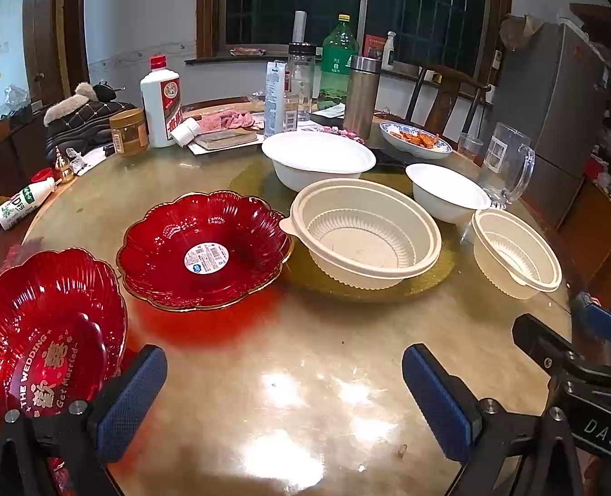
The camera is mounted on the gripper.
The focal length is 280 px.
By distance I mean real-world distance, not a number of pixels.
how far apart pixel column 465, row 360 and pixel column 460, row 201
A rough figure will do. Reply in plain English.
Around 25 cm, point to point.
Distance of pixel column 232, row 160 from the lens? A rough figure will do. Reply in plain English.
Roughly 48 cm from the viewpoint.
How far off is pixel column 482, row 86 from pixel column 354, row 283? A rough figure will do. Reply in plain English.
I get 140 cm.
Need to know if pixel column 460, row 201 is further from the camera than pixel column 465, row 360.
Yes
How long would a straight line from pixel column 232, row 160 to pixel column 187, row 317 be? A rough figure will do. Reply in plain English.
Around 33 cm.
